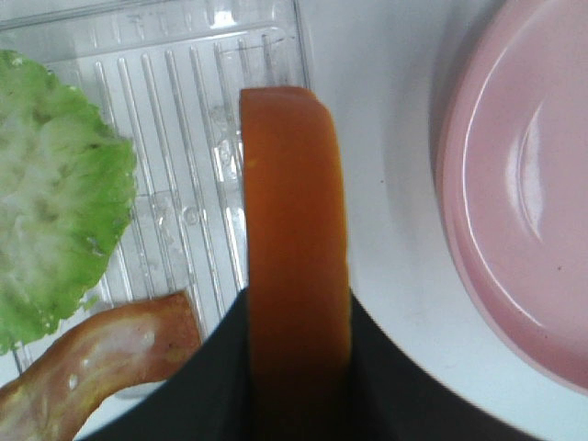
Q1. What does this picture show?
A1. It shows a close view of an orange-brown object above a clear tray with a green leafy piece and a brown strip, next to a pink dish.

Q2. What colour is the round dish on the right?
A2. The round dish is pink.

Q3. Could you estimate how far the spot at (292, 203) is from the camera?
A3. Approx. 7.8 cm.

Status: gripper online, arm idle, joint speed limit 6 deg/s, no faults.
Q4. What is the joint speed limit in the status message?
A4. 6 deg/s

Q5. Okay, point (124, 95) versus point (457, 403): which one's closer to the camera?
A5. Point (457, 403).

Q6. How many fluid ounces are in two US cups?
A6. 16 fluid ounces

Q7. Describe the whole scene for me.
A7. A clear ribbed plastic tray sits on a white surface, holding a green leafy piece and a curved brown strip. A rounded pink dish is partly visible on the right. An orange-brown object is close to the camera in the middle, with a dark blurry shape below it.

